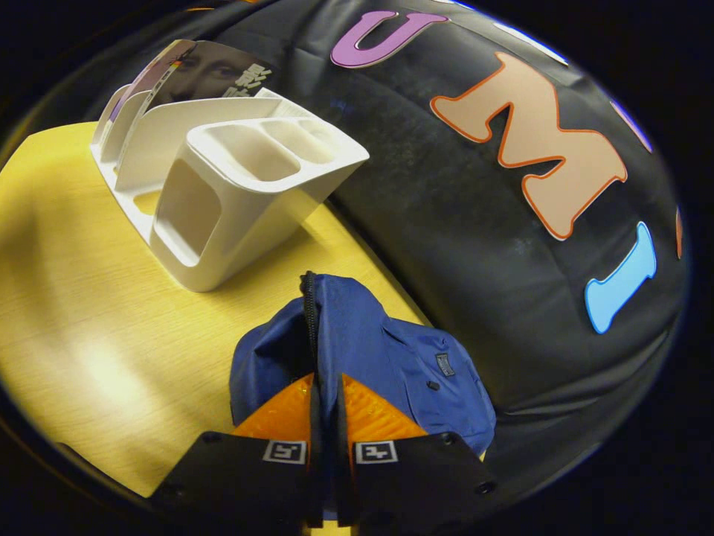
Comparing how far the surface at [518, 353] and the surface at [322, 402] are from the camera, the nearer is the surface at [322, 402].
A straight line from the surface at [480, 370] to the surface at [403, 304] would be 0.304 m long.
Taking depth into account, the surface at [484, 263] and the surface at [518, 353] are 0.272 m apart.
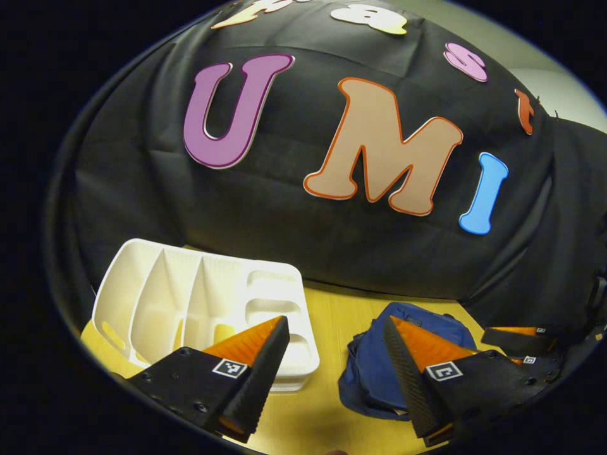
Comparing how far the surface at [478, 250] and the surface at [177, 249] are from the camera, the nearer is the surface at [177, 249].
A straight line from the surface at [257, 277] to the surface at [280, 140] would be 0.306 m long.
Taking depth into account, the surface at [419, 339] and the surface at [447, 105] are 0.555 m apart.
